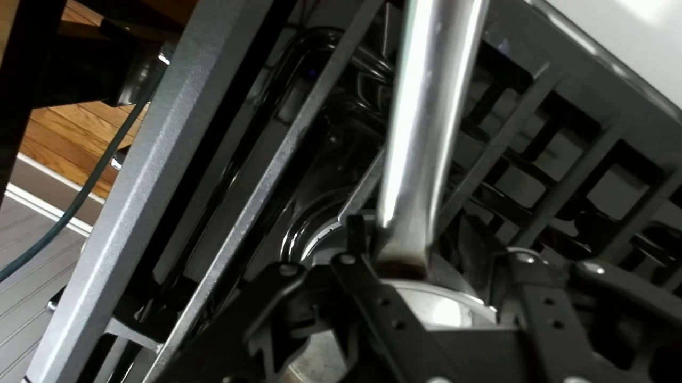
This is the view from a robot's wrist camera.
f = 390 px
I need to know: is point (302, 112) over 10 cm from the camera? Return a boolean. true
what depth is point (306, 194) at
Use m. 0.302 m
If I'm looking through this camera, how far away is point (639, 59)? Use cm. 23.9 cm
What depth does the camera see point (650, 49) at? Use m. 0.238 m
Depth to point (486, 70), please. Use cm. 25.9 cm
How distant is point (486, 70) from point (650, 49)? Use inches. 3.7 in
